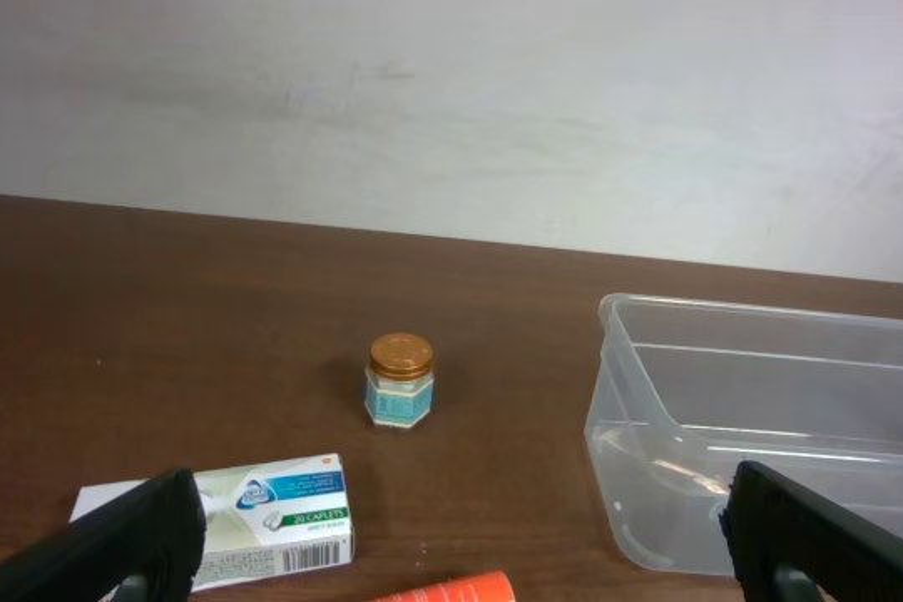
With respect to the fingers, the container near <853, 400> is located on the right.
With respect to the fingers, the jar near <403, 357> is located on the left.
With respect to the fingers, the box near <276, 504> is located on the left.
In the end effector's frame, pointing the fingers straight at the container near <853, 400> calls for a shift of 26.6 cm to the right and 15.3 cm down.
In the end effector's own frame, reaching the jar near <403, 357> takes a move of 4.1 cm to the left, 10.6 cm down and 21.6 cm forward.
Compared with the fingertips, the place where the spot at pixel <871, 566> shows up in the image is lower.
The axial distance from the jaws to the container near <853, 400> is 23.5 cm.
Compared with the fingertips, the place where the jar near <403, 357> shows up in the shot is higher.
